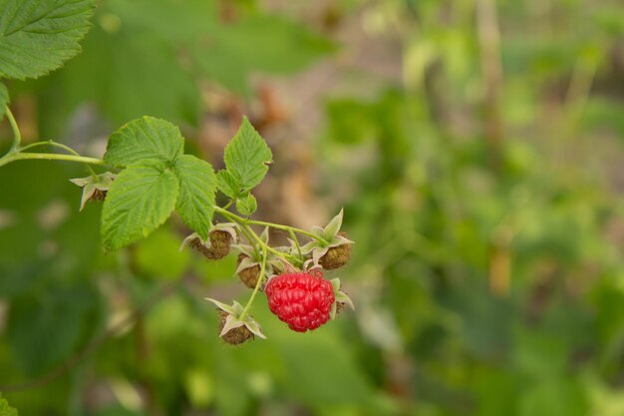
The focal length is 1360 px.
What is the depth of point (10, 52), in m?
0.381
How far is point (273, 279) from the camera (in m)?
0.383
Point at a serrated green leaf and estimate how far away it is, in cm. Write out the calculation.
Position in the image: (138, 204)
Endpoints: (104, 246), (167, 169)
Apparent size = sqrt((167 - 104)**2 + (246 - 169)**2) = 99 px
Real size ~ 2.7 cm
Depth = focal length * real size / apparent size = 1360 * 2.7 / 99 = 37.1 cm
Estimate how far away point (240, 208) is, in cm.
38.0
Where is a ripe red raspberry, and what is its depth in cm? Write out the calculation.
Position in the image: (301, 299)
Endpoints: (265, 289), (331, 308)
Apparent size = sqrt((331 - 265)**2 + (308 - 289)**2) = 69 px
Real size ~ 1.9 cm
Depth = focal length * real size / apparent size = 1360 * 1.9 / 69 = 37.4 cm
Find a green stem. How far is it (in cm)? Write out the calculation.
Position in the image: (268, 224)
Endpoints: (214, 209), (326, 241)
Apparent size = sqrt((326 - 214)**2 + (241 - 209)**2) = 116 px
Real size ~ 3.2 cm
Depth = focal length * real size / apparent size = 1360 * 3.2 / 116 = 37.5 cm
